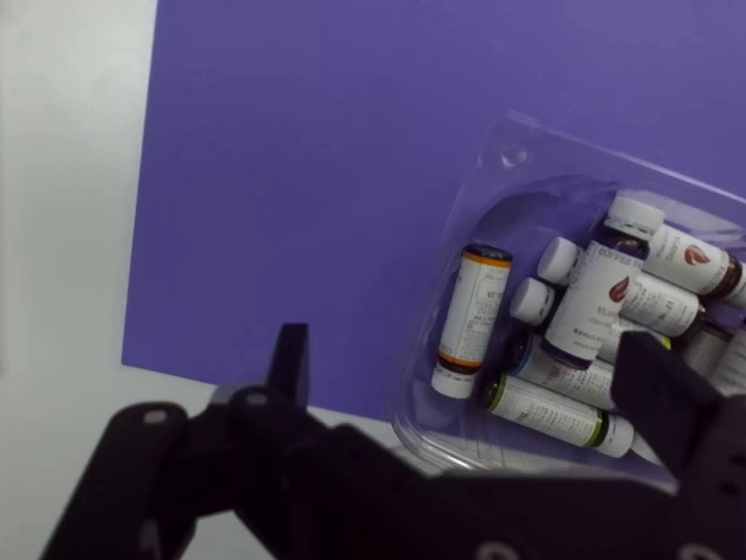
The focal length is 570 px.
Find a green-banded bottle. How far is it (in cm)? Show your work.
Position in the image: (550, 408)
Endpoints: (486, 389), (631, 444)
Size in pixels = √((631 − 486)² + (444 − 389)²) = 155 px
True size ≈ 7.8 cm
Distance = focal length × true size / size in pixels = 570 × 7.8 / 155 = 28.7 cm
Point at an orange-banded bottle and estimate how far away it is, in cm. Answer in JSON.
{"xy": [475, 307], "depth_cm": 27.8}
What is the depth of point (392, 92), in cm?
28.3
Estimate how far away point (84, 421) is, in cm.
34.3
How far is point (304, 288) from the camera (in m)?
0.310
